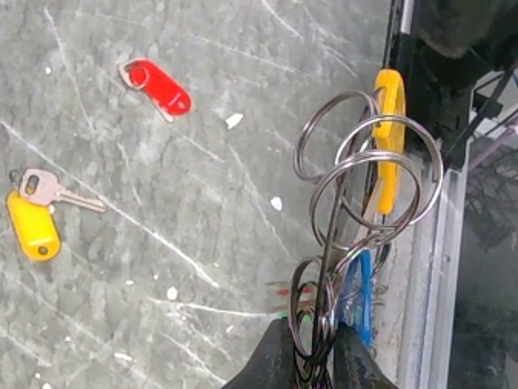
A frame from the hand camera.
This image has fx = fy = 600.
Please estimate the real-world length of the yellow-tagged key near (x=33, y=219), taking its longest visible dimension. about 4.0 centimeters
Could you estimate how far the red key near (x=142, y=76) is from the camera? about 43.0 centimeters
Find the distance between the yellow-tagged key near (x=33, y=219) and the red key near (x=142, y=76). about 13.0 centimeters
